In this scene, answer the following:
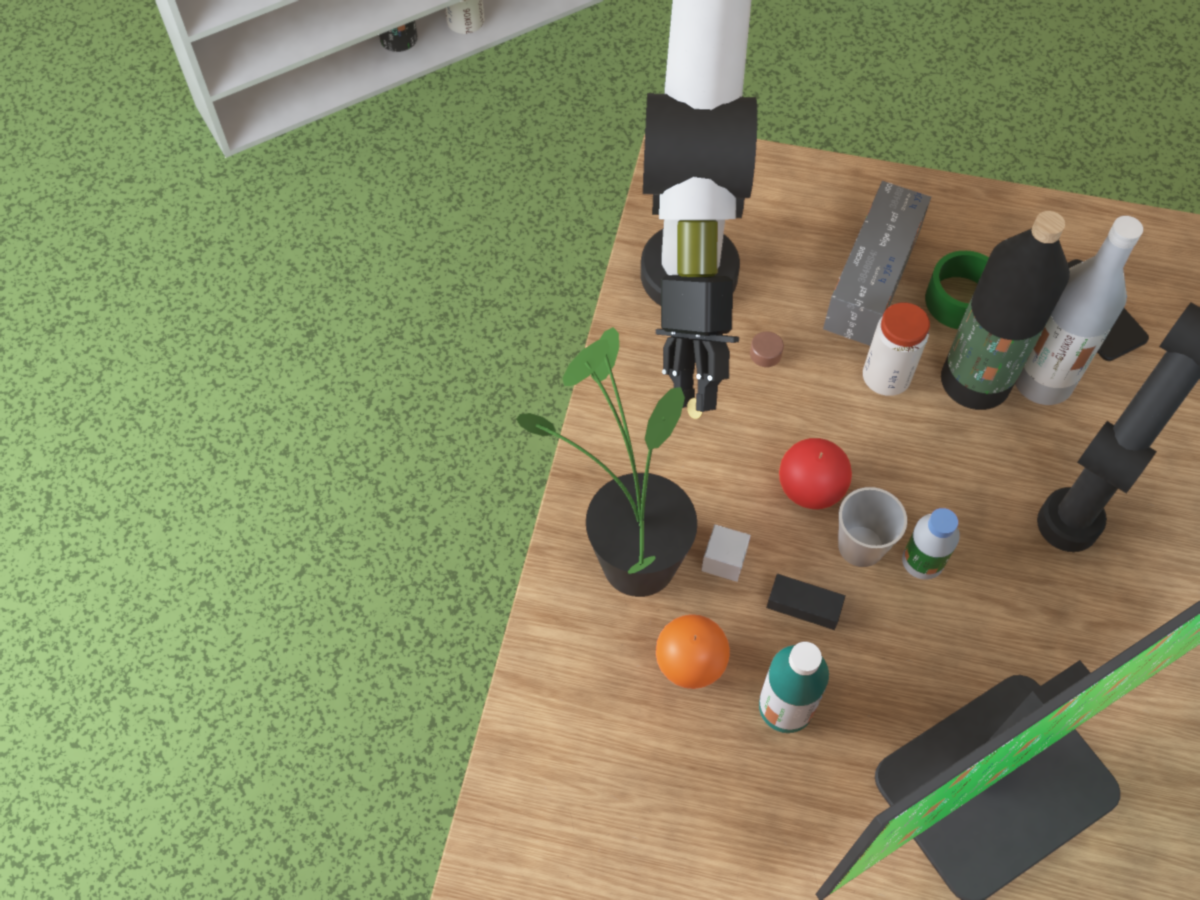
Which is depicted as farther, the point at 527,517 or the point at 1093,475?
the point at 527,517

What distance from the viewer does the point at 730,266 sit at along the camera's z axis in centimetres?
167.6

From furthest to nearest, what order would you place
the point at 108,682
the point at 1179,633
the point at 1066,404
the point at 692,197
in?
the point at 108,682
the point at 1066,404
the point at 692,197
the point at 1179,633

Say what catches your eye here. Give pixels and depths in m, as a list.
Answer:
- bottle (1007, 315): 1.442 m

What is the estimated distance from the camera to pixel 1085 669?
3.801ft

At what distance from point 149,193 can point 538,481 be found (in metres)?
1.045

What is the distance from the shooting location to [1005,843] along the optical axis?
1350mm

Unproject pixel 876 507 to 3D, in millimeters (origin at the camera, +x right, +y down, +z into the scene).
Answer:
(317, 66, 1496)

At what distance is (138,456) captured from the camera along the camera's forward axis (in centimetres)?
236.3

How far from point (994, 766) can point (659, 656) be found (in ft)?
1.339

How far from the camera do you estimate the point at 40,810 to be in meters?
2.056

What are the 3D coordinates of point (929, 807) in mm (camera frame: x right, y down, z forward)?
(269, 292, 1065)

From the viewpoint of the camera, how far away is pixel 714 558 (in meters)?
1.470

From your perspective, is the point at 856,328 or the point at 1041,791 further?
the point at 856,328

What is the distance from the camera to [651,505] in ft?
4.684

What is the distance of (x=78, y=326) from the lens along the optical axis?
2500 mm

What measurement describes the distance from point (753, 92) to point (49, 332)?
4.957 ft

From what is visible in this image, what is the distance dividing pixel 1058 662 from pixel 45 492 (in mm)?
1744
